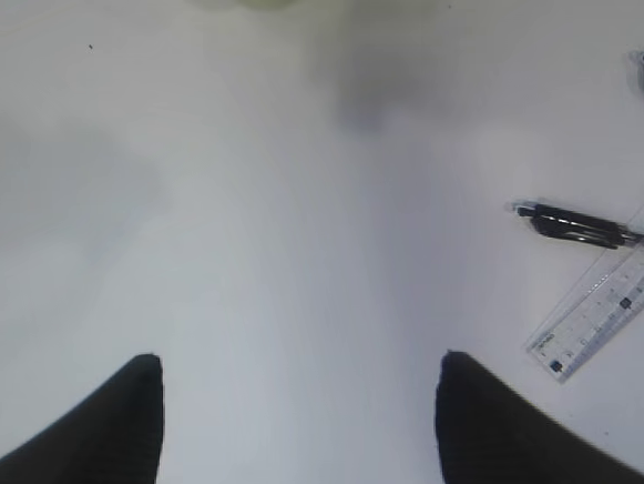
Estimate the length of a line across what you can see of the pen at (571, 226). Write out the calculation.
Actual size ~ 6.8 cm
Opposite edges: (515, 212), (636, 243)
Size in the image = sqrt((636 - 515)**2 + (243 - 212)**2) = 125 px
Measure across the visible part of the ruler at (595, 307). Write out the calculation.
Actual size ~ 3.0 cm
Opposite edges: (580, 292), (617, 331)
Size in the image = sqrt((617 - 580)**2 + (331 - 292)**2) = 54 px
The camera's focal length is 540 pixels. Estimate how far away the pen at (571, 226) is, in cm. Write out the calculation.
Depth = focal length * actual size / size in the image = 540 * 6.8 / 125 = 29.4 cm
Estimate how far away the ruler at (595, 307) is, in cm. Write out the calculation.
Depth = focal length * actual size / size in the image = 540 * 3.0 / 54 = 30.0 cm
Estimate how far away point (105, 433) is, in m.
0.088
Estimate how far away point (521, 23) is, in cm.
29.4
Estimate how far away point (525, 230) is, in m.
0.301
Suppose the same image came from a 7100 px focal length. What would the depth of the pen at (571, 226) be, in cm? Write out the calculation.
Depth = focal length * actual size / size in the image = 7100 * 6.8 / 125 = 386.2 cm
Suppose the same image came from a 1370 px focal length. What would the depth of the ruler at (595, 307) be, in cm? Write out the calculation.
Depth = focal length * actual size / size in the image = 1370 * 3.0 / 54 = 76.1 cm
